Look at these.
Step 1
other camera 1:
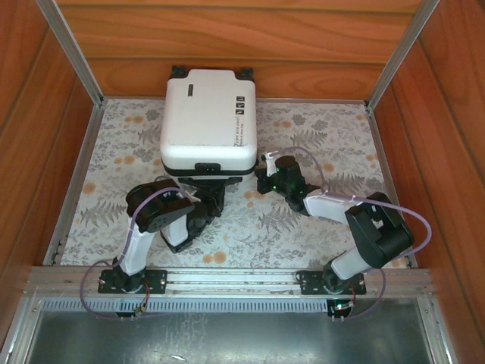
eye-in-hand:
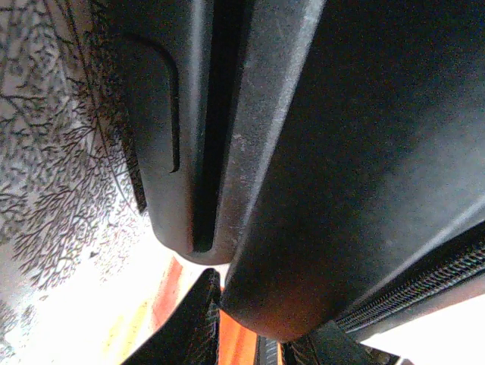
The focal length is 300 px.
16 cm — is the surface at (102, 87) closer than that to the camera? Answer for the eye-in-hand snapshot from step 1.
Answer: Yep
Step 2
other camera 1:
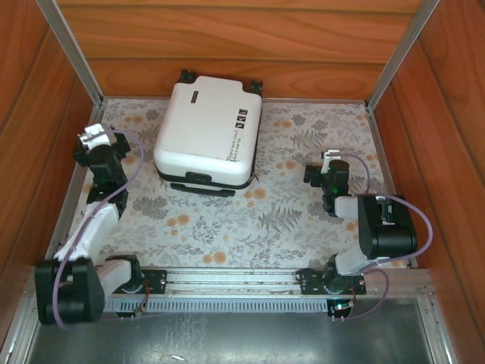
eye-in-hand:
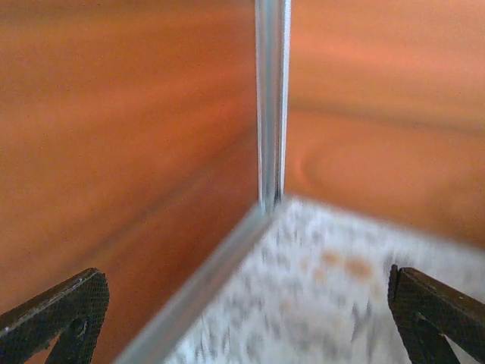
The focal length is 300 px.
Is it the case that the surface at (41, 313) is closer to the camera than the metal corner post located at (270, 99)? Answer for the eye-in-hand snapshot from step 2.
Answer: Yep
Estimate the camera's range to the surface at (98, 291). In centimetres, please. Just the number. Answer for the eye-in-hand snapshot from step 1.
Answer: 9.5
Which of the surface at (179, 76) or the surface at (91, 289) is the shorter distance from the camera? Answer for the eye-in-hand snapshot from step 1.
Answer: surface at (179, 76)
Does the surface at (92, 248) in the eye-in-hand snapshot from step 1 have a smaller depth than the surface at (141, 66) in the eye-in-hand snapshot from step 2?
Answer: Yep
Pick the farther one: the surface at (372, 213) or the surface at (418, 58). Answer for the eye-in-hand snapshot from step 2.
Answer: surface at (372, 213)
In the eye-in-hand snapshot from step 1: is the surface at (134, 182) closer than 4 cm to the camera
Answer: Nope
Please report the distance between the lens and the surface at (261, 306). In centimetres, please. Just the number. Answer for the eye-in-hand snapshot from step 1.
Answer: 6.7
